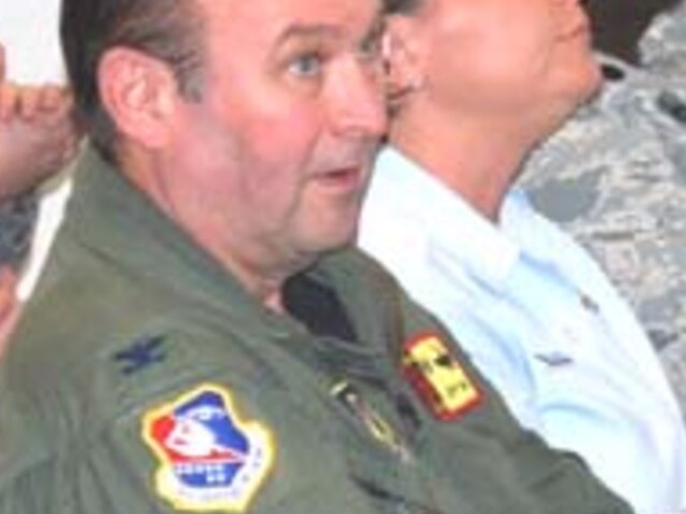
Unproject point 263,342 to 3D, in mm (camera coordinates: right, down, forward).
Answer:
(-48, 52, 3549)

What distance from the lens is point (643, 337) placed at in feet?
15.7

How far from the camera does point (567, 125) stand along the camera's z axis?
201 inches

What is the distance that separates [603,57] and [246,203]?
1544 millimetres

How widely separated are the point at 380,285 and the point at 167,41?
46 cm

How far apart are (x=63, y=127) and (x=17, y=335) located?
286 centimetres

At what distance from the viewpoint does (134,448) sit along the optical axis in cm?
330

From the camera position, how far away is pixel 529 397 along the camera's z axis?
4518mm

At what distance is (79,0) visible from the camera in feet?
12.2

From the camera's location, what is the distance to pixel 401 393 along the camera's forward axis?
389 centimetres

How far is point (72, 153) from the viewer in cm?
654

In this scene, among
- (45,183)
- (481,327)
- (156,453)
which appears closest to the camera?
(156,453)

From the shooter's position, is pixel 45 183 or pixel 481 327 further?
pixel 45 183

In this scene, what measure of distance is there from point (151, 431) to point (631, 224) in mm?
1756

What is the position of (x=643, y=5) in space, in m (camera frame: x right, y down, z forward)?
(0.27, -0.23, 5.27)

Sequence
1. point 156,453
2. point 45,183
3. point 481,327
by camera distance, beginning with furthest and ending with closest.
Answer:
point 45,183 → point 481,327 → point 156,453

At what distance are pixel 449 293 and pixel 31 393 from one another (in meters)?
1.08

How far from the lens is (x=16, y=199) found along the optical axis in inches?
253

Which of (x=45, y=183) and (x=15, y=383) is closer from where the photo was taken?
(x=15, y=383)

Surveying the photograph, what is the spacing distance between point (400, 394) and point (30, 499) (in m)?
0.56

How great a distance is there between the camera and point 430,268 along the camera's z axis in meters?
4.47

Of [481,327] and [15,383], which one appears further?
[481,327]

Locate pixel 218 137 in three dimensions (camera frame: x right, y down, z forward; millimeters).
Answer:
(-79, -76, 3673)
